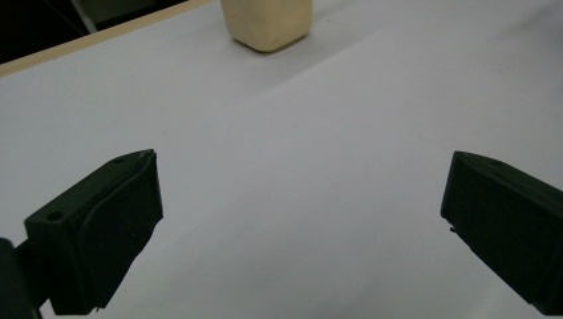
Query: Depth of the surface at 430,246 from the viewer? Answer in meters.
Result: 0.16
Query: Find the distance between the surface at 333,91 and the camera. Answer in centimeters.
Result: 27
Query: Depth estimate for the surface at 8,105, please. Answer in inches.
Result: 11
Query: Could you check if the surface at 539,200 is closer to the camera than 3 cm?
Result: Nope
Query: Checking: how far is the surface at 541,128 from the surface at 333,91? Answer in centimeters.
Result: 16
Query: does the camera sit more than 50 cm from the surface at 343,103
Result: Nope
